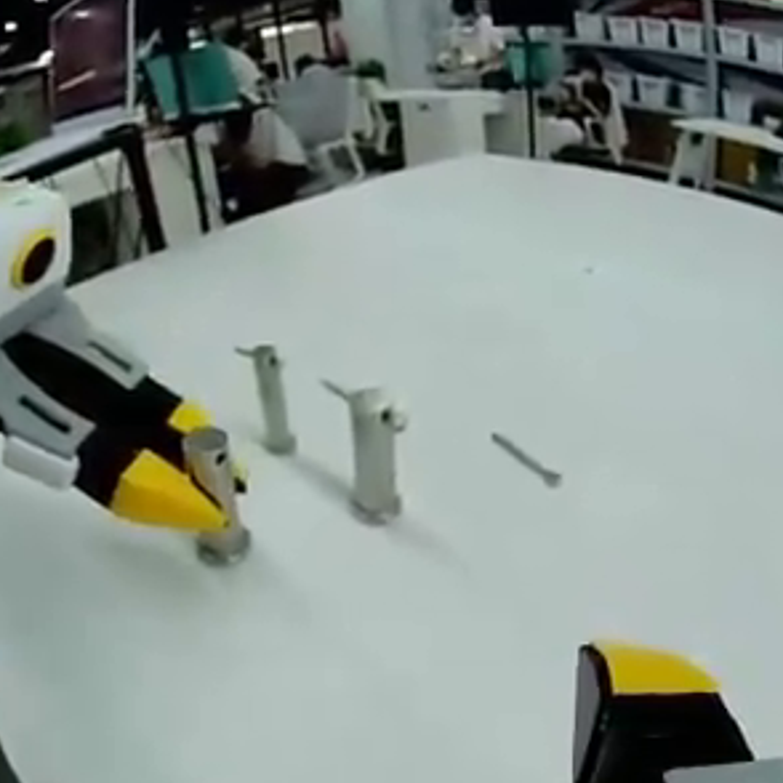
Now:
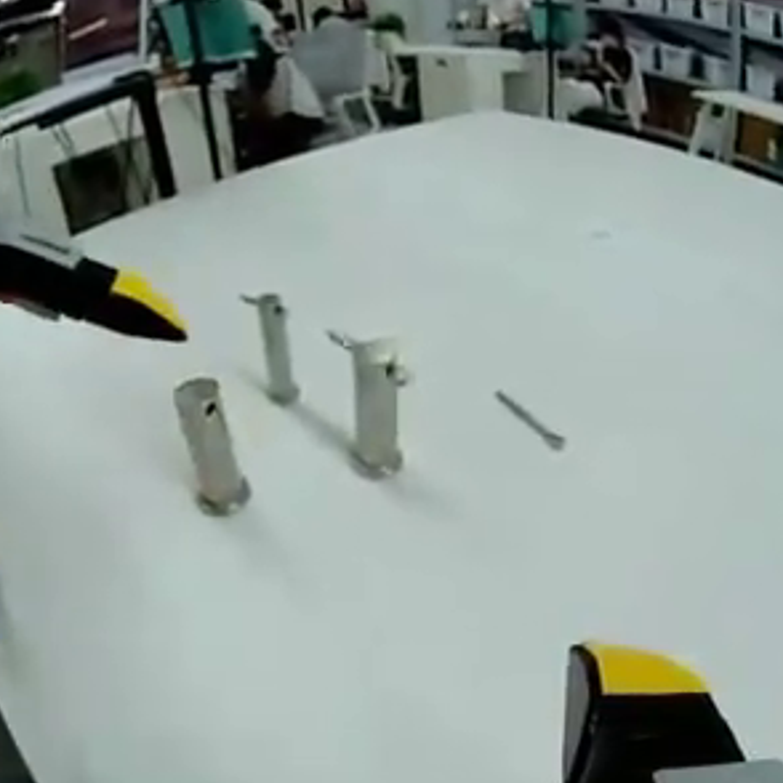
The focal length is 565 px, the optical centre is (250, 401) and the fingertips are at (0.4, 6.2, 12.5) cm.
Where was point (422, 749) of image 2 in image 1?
out of view
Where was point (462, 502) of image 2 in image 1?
[460, 542]
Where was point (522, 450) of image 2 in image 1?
[518, 488]
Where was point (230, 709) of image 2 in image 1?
[235, 754]
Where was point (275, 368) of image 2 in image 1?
[272, 419]
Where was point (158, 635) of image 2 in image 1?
[163, 683]
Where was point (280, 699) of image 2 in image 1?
[286, 742]
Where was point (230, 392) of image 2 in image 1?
[232, 443]
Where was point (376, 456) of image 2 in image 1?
[375, 502]
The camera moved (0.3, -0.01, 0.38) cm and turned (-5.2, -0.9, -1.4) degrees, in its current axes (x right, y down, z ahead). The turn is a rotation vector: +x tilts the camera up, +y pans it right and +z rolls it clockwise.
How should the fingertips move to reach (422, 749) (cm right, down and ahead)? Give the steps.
Same point in image 1: out of view, so can't triangulate
Depth by eye ≈ 15.7 cm
Right of the camera ≈ 5.8 cm
Down from the camera ≈ 11.7 cm
From the fingertips = (right, down, depth) − fingertips = (5.8, 11.7, 15.7) − (0.4, 6.2, 12.5) = (5.4, 5.5, 3.2) cm
Between the fingers? no
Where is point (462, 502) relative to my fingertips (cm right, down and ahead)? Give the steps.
Same point in image 1: (460, 542)
Lens distortion: too large to triangulate
Depth by eye ≈ 24.1 cm
Right of the camera ≈ 9.6 cm
Down from the camera ≈ 4.6 cm
From the fingertips = (right, down, depth) − fingertips = (9.6, 4.6, 24.1) − (0.4, 6.2, 12.5) = (9.2, -1.6, 11.6) cm
Between the fingers? no
